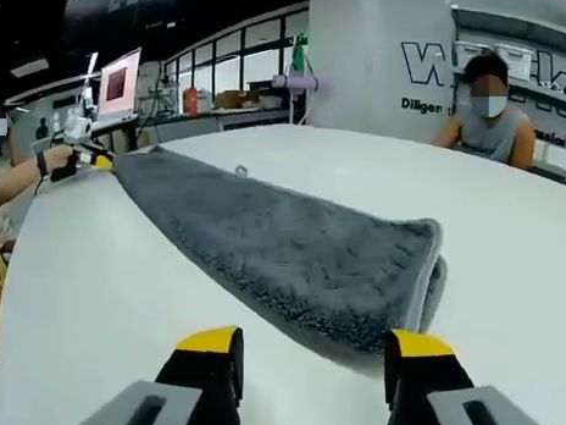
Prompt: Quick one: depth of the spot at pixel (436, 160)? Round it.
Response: roughly 58 centimeters

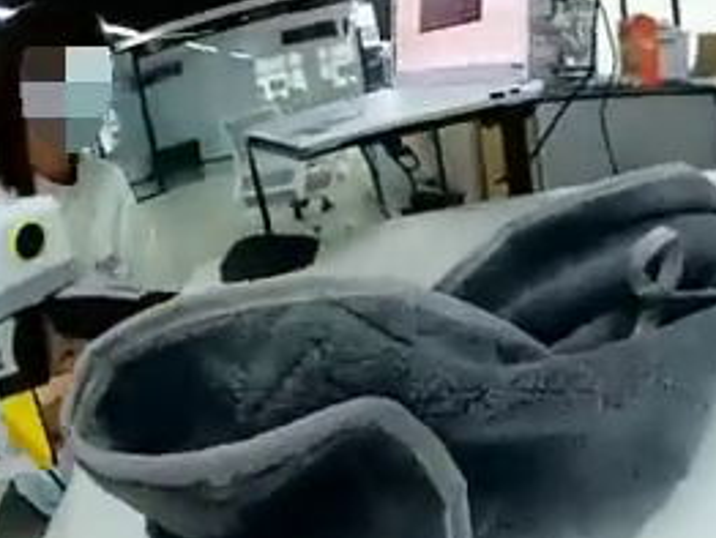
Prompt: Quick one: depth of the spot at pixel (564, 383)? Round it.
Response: roughly 16 centimeters

